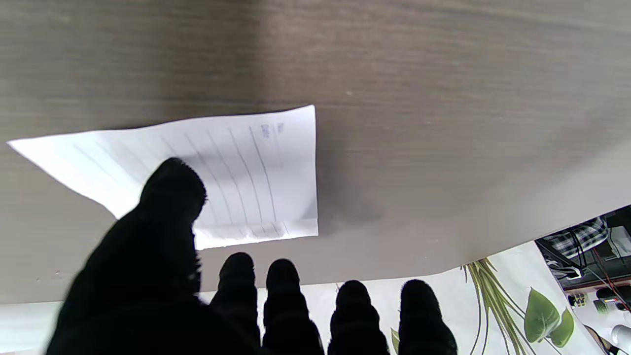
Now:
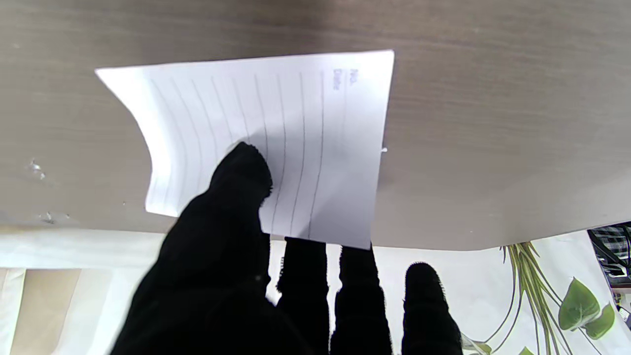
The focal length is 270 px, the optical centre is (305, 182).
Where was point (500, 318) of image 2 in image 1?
[471, 339]
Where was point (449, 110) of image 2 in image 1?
[359, 158]
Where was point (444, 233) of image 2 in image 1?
[402, 262]
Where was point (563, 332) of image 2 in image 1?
[531, 345]
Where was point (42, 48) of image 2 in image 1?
out of view
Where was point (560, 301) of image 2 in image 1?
[523, 314]
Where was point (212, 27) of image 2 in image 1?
[103, 105]
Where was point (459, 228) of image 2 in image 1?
[413, 255]
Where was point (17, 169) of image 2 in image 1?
out of view
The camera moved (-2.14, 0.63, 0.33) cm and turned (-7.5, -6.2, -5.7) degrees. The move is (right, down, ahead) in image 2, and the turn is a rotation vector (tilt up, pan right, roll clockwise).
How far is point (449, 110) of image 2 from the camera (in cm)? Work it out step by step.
Same point in image 1: (359, 158)
Lens distortion: small
Corrected for the turn = (359, 158) rotated by (7.5, 6.2, 5.7) degrees = (396, 128)
Disparity in x = 396 - 449 = -53 px
Pixels from centre = 396 - 305 = 91 px
Depth = (focal length * move right - pixels from centre * move ahead) / disparity = (270 * (-2.14) - 91 * 0.33) / (-53) = (-577.8 - 30.03) / (-53) = -607.83 / (-53) = 11.5 cm
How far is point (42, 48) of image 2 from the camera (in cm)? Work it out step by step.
Same point in image 1: out of view, so can't triangulate
Depth ~ 8.8 cm
